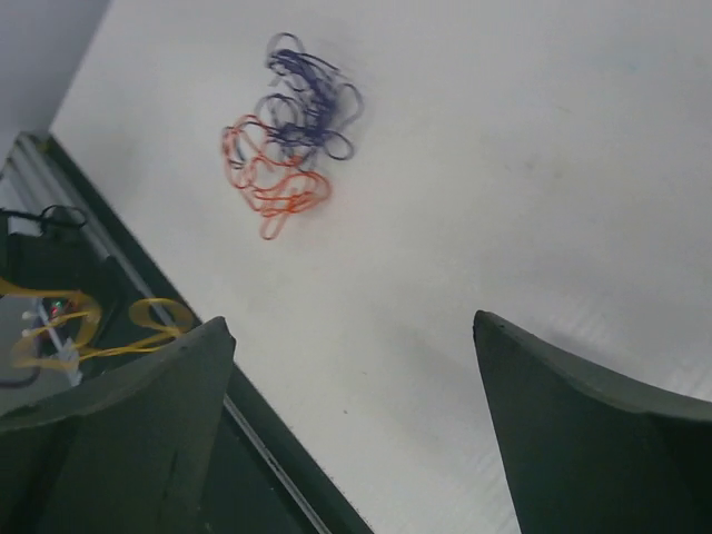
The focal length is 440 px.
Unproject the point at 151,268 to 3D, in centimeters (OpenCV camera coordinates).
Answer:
(-20.1, -0.4, 42.3)

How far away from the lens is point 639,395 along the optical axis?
0.256 feet

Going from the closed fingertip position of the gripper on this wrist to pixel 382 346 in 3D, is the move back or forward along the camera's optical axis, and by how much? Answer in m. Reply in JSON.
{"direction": "forward", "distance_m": 0.129}

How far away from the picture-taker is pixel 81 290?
1.513 ft

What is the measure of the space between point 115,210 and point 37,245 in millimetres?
80

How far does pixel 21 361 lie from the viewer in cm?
51.9

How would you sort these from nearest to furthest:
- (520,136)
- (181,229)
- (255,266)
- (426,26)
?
1. (520,136)
2. (426,26)
3. (255,266)
4. (181,229)

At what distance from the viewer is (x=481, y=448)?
0.24 metres

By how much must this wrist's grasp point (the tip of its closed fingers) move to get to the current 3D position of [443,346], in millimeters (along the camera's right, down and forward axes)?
(52, 26, 109)

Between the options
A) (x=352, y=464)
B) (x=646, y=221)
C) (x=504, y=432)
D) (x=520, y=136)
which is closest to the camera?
(x=504, y=432)

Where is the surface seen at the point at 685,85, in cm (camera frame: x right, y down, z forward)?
(16.5, -9.4, 21.6)

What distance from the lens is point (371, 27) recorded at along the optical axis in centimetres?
32.8

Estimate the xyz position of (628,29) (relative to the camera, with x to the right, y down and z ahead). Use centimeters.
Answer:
(14.8, -13.3, 23.4)

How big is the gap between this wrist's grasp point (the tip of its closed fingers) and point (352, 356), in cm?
14.5

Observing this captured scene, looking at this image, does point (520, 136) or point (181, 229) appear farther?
point (181, 229)

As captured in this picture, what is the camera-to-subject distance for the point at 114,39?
1.781 feet

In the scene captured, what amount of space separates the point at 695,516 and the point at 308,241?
0.28 m

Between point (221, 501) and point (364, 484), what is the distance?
12.3 cm

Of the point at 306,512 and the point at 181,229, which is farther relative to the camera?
the point at 181,229

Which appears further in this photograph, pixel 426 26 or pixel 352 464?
pixel 426 26

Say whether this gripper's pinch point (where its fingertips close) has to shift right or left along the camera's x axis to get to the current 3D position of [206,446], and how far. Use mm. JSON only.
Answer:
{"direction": "left", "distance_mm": 42}

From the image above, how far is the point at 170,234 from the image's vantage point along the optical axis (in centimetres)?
41.3

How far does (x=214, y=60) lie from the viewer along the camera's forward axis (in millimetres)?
425

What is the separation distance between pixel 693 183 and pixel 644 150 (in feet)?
0.09

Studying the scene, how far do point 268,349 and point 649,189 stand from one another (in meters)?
0.26

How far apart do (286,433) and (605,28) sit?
1.054ft

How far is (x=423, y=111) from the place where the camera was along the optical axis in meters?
0.29
